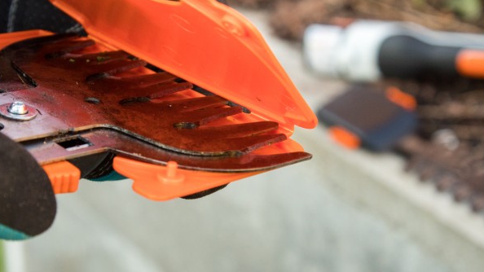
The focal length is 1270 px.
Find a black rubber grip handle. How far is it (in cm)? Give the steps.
Location: (416, 58)
Edge pixels: (379, 54), (455, 62)
Apparent size = sqrt((455 - 379)**2 + (62 - 54)**2) = 76 px
Actual size ~ 6.3 cm
Depth = focal length * actual size / apparent size = 1270 * 6.3 / 76 = 105.3 cm
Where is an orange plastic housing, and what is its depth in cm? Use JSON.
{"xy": [148, 38], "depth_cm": 55.5}
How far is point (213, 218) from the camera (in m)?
1.067
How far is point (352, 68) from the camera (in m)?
1.047
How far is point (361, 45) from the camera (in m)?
1.034
